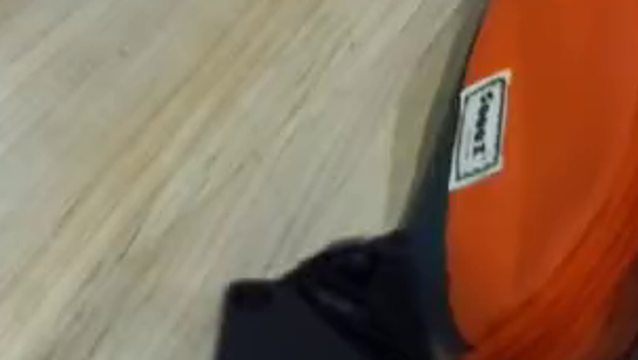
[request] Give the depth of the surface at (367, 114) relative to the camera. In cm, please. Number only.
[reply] 27.7
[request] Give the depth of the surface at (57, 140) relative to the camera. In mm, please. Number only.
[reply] 247
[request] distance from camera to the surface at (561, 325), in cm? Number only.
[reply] 19.0
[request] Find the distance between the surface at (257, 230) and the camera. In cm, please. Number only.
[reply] 24.6
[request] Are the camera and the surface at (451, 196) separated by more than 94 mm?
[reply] Yes.
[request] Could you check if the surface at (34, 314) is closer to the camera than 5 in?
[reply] No.
